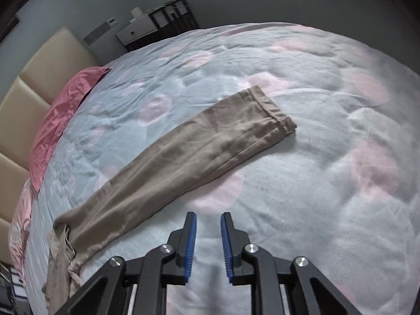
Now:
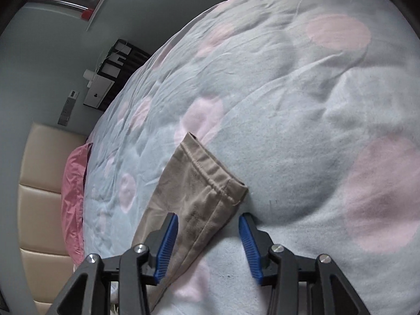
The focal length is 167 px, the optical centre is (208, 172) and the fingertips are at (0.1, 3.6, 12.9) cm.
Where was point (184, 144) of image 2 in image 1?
[251, 89]
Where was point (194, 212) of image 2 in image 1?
[251, 129]
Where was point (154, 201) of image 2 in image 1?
[200, 117]
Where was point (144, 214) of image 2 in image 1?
[179, 126]
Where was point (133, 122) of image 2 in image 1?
[187, 62]
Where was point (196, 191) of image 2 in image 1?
[253, 119]
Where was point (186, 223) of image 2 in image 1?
[241, 135]
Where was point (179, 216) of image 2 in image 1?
[231, 131]
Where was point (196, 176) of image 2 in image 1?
[258, 110]
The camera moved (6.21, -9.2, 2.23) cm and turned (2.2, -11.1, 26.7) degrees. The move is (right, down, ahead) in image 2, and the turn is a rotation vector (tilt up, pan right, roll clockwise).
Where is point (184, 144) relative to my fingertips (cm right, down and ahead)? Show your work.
Same point in image 1: (251, 89)
Lens distortion: too large to triangulate
Depth by eye ≈ 15.7 cm
Right of the camera = (x − centre x) × depth ÷ focal length = (184 − 208) × 15.7 ÷ 167 = -2.3 cm
Down from the camera = (y − centre y) × depth ÷ focal length = (144 − 172) × 15.7 ÷ 167 = -2.6 cm
Offset = (right, down, depth) − fingertips = (-2.3, -2.6, 15.7) − (0.1, 3.6, 12.9) = (-2.4, -6.2, 2.8) cm
Between the fingers? no
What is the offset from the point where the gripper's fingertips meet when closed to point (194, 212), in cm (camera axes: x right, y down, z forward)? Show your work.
Same point in image 1: (251, 129)
Lens distortion: small
With the camera's turn undone = (251, 129) rotated by (-2.2, 11.1, -26.7) degrees = (261, 110)
Parallax in y = 110 − 212 = -102 px
Pixels from centre = 110 − 172 = -62 px
Depth = (focal length × move down − pixels from centre × move ahead) ÷ parallax = (167 × (-9.2) − (-62) × 2.23) ÷ (-102) = (-1536.4 − (-138.26)) ÷ (-102) = -1398.14 ÷ (-102) = 13.7 cm
Right of the camera = (x − centre x) × depth ÷ focal length = (194 − 208) × 13.7 ÷ 167 = -1.1 cm
Down from the camera = (y − centre y) × depth ÷ focal length = (212 − 172) × 13.7 ÷ 167 = 3.3 cm
Offset = (right, down, depth) − fingertips = (-1.1, 3.3, 13.7) − (0.1, 3.6, 12.9) = (-1.2, -0.3, 0.8) cm
Between the fingers? maybe
